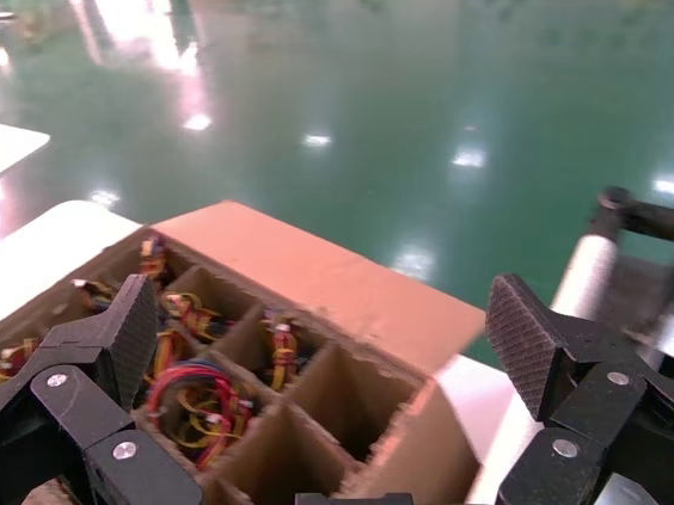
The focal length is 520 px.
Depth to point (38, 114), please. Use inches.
Around 126.2 inches.
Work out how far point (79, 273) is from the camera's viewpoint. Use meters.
Roughly 0.563 meters.
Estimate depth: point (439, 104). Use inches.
Roughly 109.2 inches from the viewpoint.
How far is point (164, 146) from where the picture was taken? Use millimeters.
It's roughly 2744 millimeters from the lens.
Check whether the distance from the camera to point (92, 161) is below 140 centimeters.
no
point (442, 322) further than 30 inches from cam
no
